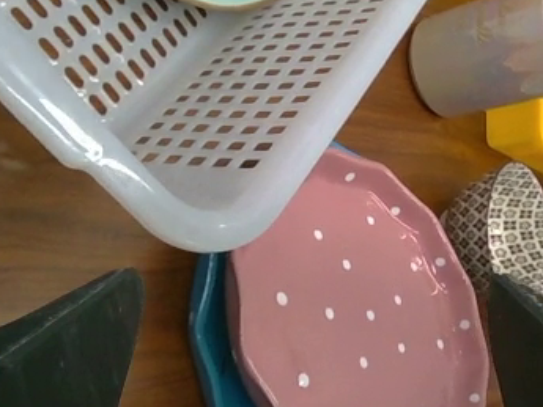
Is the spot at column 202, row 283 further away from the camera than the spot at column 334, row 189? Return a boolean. false
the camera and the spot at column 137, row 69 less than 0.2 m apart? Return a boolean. false
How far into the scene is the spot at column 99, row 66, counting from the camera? I'd estimate 0.294 m.
